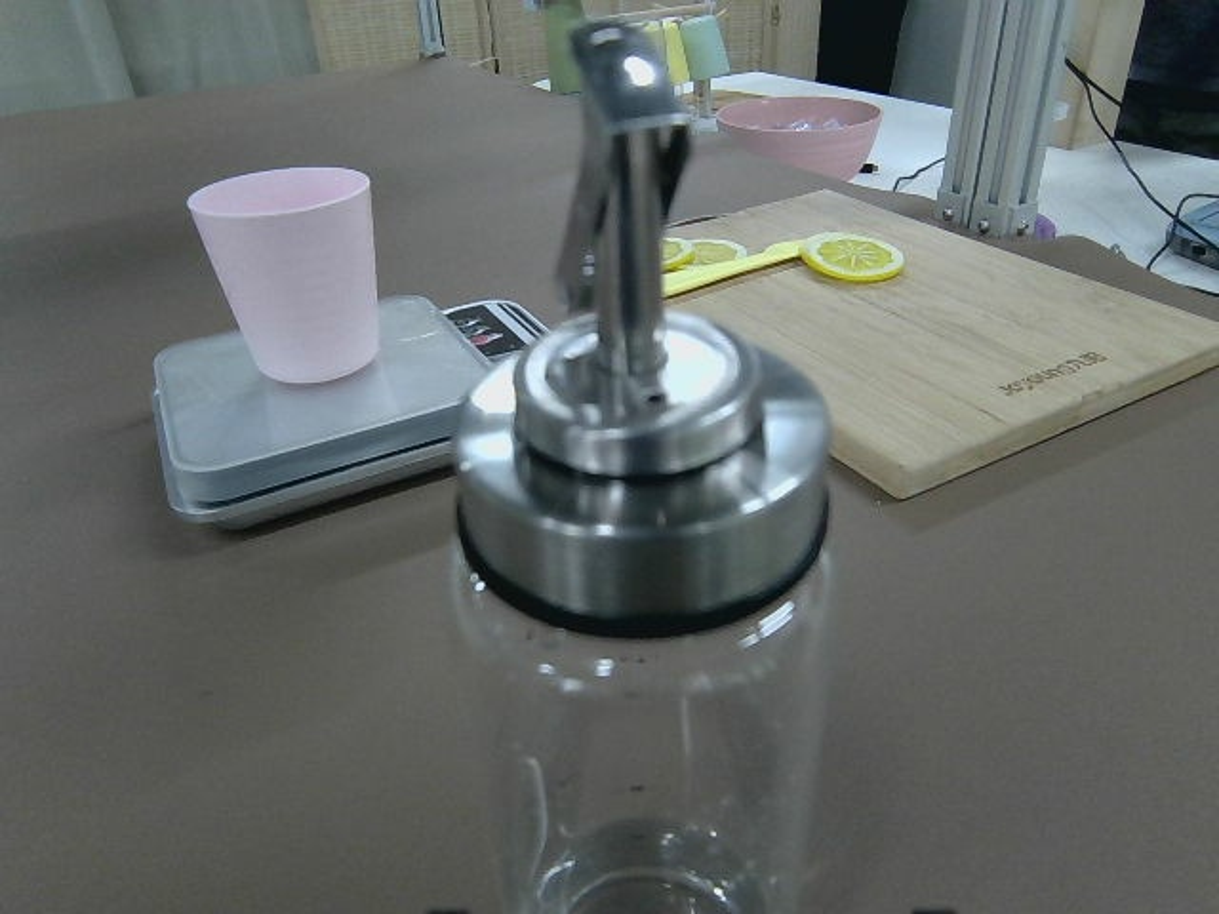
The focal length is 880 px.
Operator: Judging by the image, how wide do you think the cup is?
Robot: 6.4 cm
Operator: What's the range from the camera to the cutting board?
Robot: 44.4 cm
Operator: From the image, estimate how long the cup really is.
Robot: 10.2 cm
